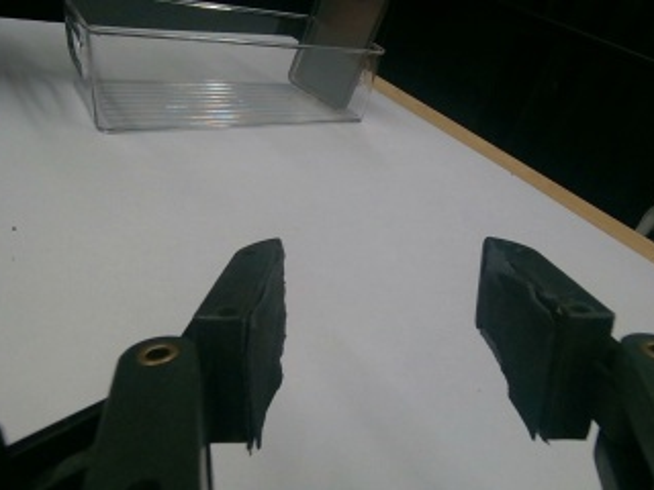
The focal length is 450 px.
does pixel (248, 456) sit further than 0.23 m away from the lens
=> No.
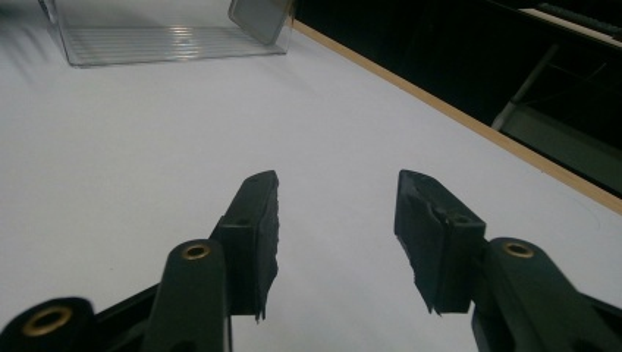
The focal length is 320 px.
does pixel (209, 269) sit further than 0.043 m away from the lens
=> Yes.
